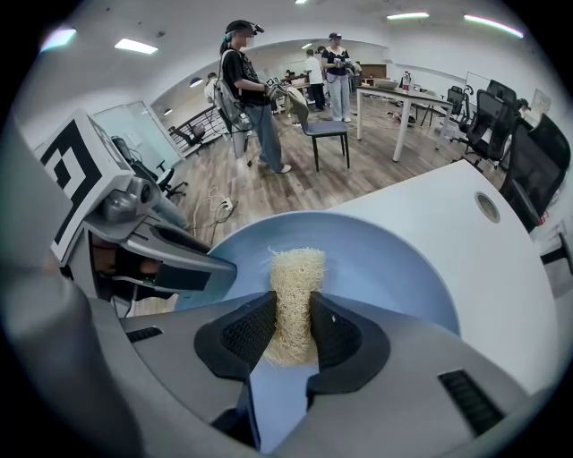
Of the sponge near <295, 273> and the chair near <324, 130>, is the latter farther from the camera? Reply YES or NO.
YES.

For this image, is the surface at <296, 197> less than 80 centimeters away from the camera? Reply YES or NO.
NO.

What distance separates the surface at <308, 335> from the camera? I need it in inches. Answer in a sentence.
In this image, the depth of the surface at <308, 335> is roughly 3.7 inches.

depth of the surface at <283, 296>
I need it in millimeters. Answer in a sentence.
In camera coordinates, the surface at <283, 296> has a depth of 98 millimeters.

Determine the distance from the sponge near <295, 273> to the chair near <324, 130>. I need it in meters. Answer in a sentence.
The real-world distance between the sponge near <295, 273> and the chair near <324, 130> is approximately 1.376 meters.

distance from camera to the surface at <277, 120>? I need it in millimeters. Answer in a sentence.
The depth of the surface at <277, 120> is 3036 millimeters.

